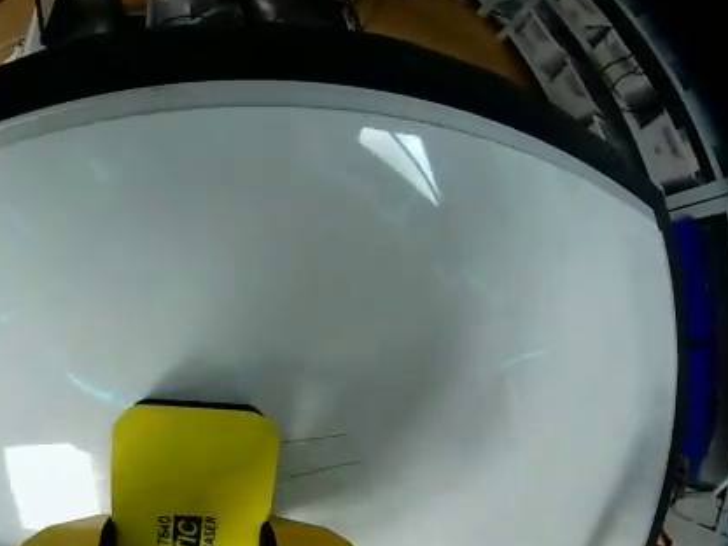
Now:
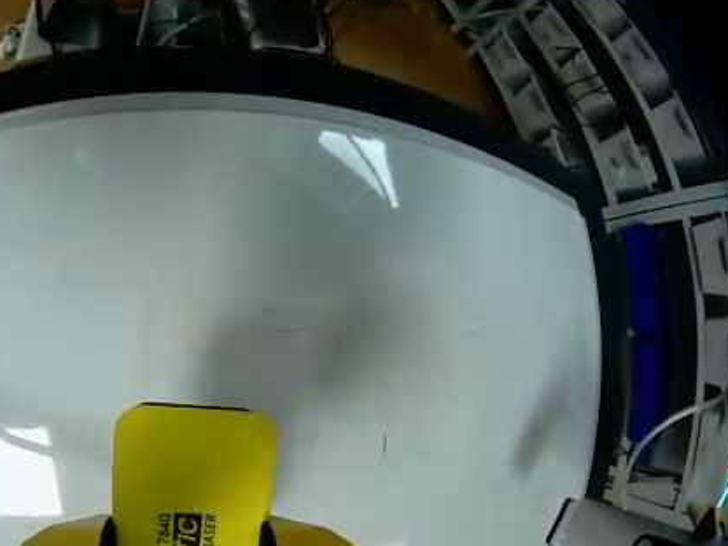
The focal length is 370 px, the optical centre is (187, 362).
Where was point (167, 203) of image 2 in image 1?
[127, 273]
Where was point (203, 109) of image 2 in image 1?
[185, 108]
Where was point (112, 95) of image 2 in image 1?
[52, 105]
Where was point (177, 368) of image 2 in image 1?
hidden
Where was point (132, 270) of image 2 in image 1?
[78, 386]
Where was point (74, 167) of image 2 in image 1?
out of view
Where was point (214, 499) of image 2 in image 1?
moved
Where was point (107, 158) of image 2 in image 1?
[40, 204]
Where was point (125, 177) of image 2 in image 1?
[64, 234]
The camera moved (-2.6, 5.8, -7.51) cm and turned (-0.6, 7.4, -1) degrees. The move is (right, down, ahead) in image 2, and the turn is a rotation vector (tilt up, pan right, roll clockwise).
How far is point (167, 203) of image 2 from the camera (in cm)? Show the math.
In image 1: (127, 273)
Lens distortion: too large to triangulate
Estimated depth ≈ 20.1 cm
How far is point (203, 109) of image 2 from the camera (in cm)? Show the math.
In image 1: (185, 108)
Lens distortion: too large to triangulate
Estimated depth ≈ 20.0 cm
